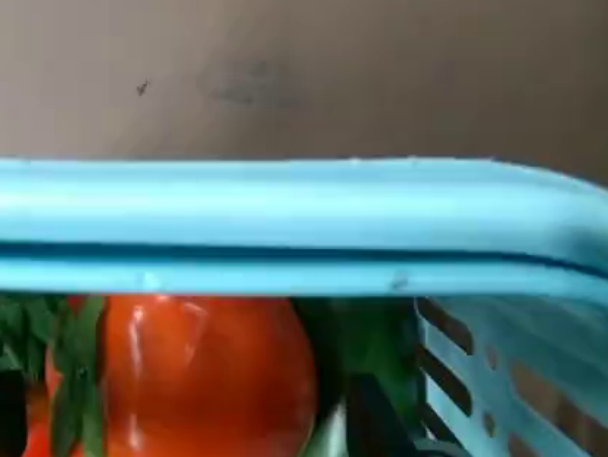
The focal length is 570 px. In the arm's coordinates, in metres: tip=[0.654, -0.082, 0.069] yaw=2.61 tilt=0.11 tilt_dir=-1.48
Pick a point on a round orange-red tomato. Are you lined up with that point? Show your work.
Round orange-red tomato: at (184, 403)
Spot straight below the gripper: (190, 380)
Offset right in the picture: about 0.000 m
Offset up in the picture: about 0.001 m
Picture right, in the arm's axes = (cos(yaw), sin(yaw)) = (cos(2.61), sin(2.61)) = (-0.862, 0.507)
Picture up, in the arm's axes = (-sin(yaw), cos(yaw)) = (-0.507, -0.862)
Move = offset right * picture right + offset up * picture up = 0.000 * (-0.862, 0.507) + 0.001 * (-0.507, -0.862) = (-0.001, -0.001) m
Target = tip + move = (0.654, -0.082) + (-0.001, -0.001) = (0.653, -0.083) m
Distance to move = sqrt((-0.001)^2 + (-0.001)^2) = 0.001 m
Lined up (within 0.02 m)? 0.001 < 0.02, so yes
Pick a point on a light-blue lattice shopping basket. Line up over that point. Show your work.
Light-blue lattice shopping basket: at (190, 221)
Spot straight below the gripper: (190, 380)
Offset right in the picture: about 0.012 m
Offset up in the picture: about 0.053 m
Picture right, in the arm's axes = (cos(yaw), sin(yaw)) = (cos(2.61), sin(2.61)) = (-0.862, 0.507)
Picture up, in the arm's axes = (-sin(yaw), cos(yaw)) = (-0.507, -0.862)
Move = offset right * picture right + offset up * picture up = 0.012 * (-0.862, 0.507) + 0.053 * (-0.507, -0.862) = (-0.037, -0.040) m
Target = tip + move = (0.654, -0.082) + (-0.037, -0.040) = (0.617, -0.122) m
Distance to move = sqrt((-0.037)^2 + (-0.040)^2) = 0.054 m
Lined up before the move (within 0.02 m)? 0.054 >= 0.02, so no
